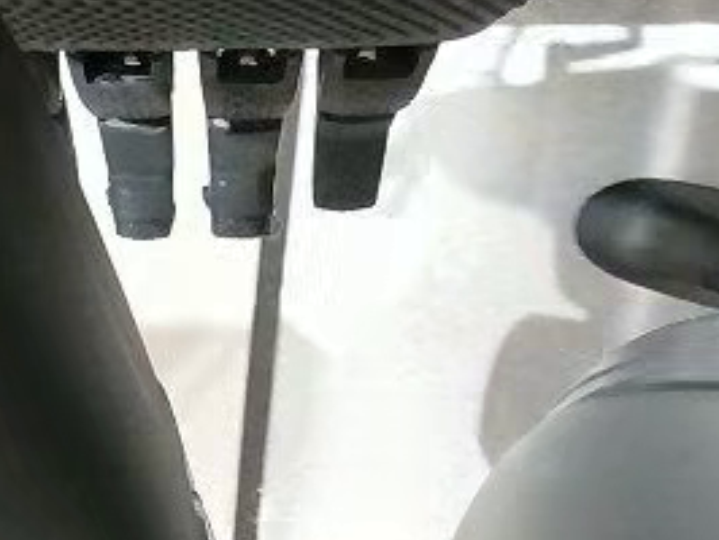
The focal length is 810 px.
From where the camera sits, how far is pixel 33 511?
58 millimetres

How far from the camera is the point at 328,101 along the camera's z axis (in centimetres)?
15.4

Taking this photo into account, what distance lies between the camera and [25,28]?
7.5 centimetres

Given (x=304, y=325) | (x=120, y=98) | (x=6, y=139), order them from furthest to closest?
(x=304, y=325) → (x=120, y=98) → (x=6, y=139)

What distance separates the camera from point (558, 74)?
0.664 m

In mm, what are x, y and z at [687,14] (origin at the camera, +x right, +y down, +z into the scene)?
(206, -164, 631)

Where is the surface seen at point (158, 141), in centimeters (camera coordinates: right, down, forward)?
(-4.0, -2.6, 16.2)

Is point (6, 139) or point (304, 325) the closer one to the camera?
point (6, 139)

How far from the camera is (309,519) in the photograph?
0.792 metres

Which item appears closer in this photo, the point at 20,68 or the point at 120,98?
the point at 20,68

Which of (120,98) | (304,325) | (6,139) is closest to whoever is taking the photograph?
(6,139)

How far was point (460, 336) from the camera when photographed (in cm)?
72.2

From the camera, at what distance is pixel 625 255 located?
0.630 meters

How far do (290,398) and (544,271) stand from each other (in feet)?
0.809

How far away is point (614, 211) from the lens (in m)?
0.639

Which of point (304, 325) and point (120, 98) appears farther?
point (304, 325)

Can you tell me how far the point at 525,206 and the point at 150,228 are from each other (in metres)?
0.535

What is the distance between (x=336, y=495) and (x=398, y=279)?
218 mm

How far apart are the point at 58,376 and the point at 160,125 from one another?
0.110 m

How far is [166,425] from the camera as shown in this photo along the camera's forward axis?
2.81 inches

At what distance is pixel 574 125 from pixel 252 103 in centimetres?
54.1

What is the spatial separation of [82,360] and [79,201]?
0.040 ft

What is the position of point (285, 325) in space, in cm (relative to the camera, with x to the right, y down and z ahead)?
(-6.1, 4.4, 67.0)
